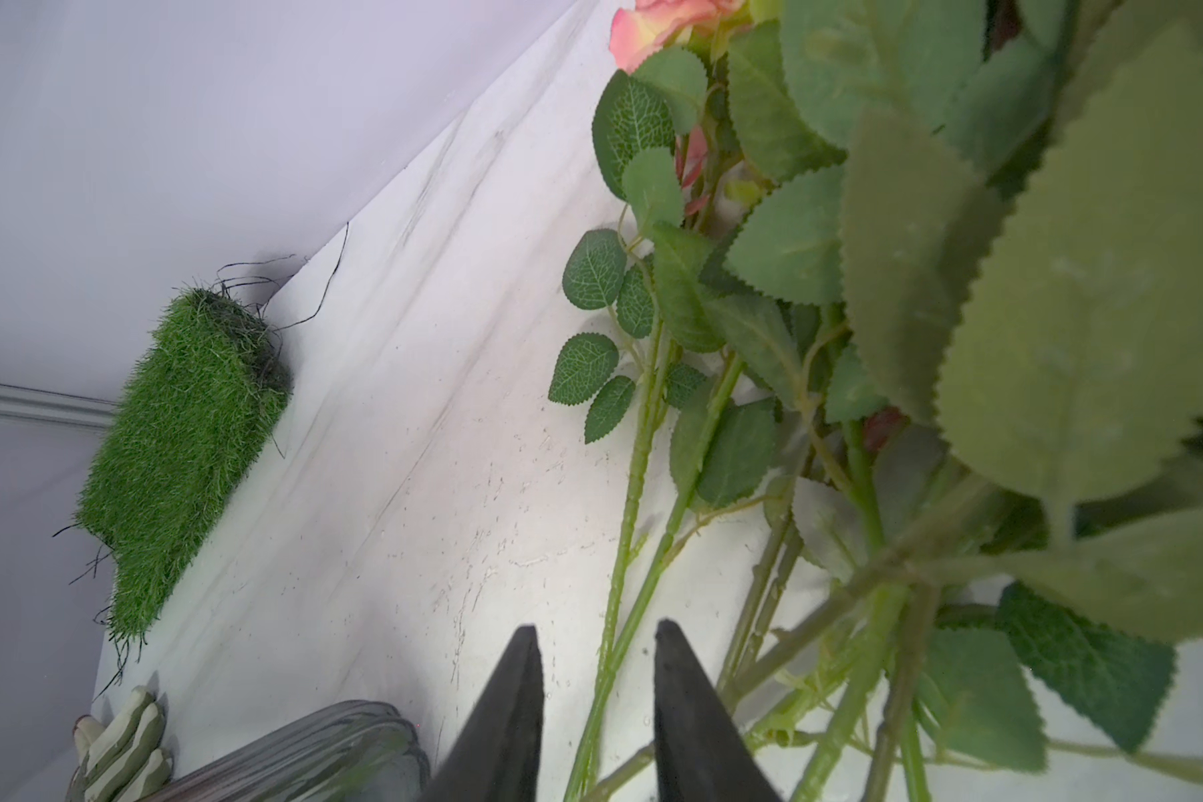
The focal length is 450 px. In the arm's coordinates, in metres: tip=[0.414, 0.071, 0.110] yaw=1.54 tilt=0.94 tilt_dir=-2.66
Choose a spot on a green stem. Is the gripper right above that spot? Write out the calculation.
Green stem: pixel (587, 750)
Spot straight below the gripper: (731, 608)
Offset right in the image ≈ -0.063 m
Offset up in the image ≈ -0.053 m
Image right, in the arm's axes = (cos(yaw), sin(yaw)) = (cos(1.54), sin(1.54)) = (0.031, 1.000)
Image up, in the arm's axes = (-sin(yaw), cos(yaw)) = (-1.000, 0.031)
Move = offset right * image right + offset up * image up = -0.063 * (0.031, 1.000) + (-0.053) * (-1.000, 0.031) = (0.051, -0.065) m
Target = tip + move = (0.414, 0.071) + (0.051, -0.065) = (0.465, 0.006) m
Distance to move = sqrt(0.051^2 + (-0.065)^2) = 0.083 m
Lined up (within 0.02 m)? 0.083 >= 0.02, so no
